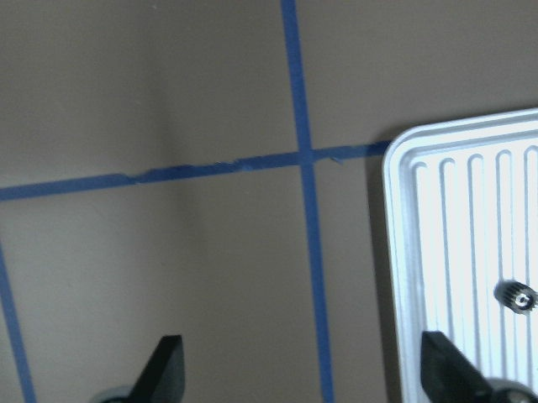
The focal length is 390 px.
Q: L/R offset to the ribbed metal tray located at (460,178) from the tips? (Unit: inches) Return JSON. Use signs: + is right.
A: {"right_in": 4.9}
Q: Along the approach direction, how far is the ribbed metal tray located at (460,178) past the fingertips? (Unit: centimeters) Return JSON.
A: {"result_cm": 12.5}
